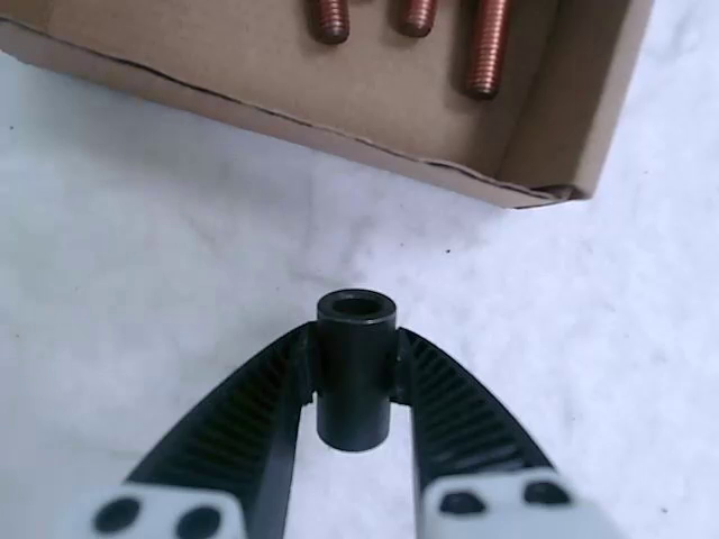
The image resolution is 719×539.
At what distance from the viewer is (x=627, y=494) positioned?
0.162 metres

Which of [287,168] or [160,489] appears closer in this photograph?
[160,489]

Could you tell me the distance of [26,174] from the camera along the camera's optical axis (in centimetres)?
14.4

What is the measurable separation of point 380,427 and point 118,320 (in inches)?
3.25

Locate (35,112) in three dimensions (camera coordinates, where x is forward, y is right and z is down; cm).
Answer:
(14.4, -9.5, -4.5)

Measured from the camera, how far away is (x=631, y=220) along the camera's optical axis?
160 millimetres

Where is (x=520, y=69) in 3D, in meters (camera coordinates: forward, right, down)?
(0.158, 0.047, -0.062)

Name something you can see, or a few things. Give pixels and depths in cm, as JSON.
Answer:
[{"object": "sleeve", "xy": [356, 382], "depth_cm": 12.5}]

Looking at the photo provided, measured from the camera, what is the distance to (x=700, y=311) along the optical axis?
0.529 ft

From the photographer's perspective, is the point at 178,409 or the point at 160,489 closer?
the point at 160,489

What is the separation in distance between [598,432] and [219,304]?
12.4cm

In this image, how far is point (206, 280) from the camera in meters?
0.150

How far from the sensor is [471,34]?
0.156m

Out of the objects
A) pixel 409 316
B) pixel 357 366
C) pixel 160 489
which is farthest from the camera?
pixel 409 316

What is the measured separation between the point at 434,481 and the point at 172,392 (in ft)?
0.315

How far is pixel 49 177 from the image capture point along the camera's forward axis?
0.145m

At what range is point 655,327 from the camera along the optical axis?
0.161 metres

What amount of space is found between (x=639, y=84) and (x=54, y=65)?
171 millimetres
